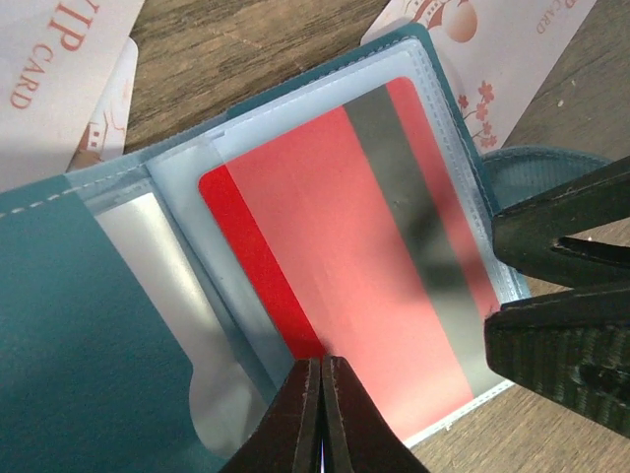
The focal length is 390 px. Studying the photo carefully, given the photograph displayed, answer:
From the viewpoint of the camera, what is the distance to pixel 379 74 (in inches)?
3.35

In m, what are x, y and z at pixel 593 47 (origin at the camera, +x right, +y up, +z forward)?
(0.094, 0.066, 0.130)

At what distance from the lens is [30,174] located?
0.254 feet

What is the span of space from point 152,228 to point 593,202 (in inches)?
3.71

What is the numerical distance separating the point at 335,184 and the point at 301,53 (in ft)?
0.120

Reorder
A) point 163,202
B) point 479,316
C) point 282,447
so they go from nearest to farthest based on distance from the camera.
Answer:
point 282,447, point 163,202, point 479,316

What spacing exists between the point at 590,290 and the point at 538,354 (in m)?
0.014

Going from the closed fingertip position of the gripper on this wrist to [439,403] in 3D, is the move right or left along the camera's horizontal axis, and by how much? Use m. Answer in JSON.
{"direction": "right", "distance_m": 0.031}

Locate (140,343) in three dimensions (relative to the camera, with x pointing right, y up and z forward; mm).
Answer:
(-38, -22, 81)

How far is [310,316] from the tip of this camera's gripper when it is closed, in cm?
1.8

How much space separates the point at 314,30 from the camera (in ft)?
0.317

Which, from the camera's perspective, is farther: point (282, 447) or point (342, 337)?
point (342, 337)

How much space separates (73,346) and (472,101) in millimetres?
120

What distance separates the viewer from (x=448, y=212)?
0.095m

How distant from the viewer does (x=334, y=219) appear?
0.087 m

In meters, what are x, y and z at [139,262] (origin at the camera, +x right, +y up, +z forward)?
(-0.037, -0.005, 0.079)

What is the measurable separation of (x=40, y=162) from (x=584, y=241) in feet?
0.413

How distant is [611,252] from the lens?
3.67 inches

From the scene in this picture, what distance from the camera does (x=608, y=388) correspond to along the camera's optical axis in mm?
67

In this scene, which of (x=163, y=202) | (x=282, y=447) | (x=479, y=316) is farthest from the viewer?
(x=479, y=316)

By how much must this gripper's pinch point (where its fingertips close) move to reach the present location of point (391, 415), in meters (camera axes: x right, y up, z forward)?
(0.018, -0.010, 0.004)

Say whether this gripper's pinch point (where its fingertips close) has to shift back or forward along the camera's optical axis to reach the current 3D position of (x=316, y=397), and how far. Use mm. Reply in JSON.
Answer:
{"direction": "back", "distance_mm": 23}

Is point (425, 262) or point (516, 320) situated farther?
point (425, 262)

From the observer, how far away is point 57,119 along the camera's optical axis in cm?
7.8

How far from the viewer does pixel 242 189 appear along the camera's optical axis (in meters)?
0.081

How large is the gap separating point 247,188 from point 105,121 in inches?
1.33

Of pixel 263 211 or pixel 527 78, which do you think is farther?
pixel 527 78
